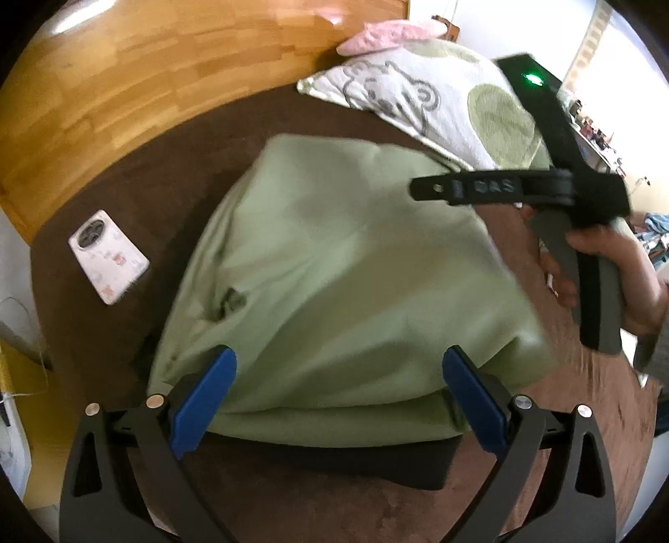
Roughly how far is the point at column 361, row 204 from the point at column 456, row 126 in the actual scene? ~46.6 cm
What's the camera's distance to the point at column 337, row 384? ~12.1 cm
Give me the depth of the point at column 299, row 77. ~57.9 cm
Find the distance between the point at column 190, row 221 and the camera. ~28.8 cm
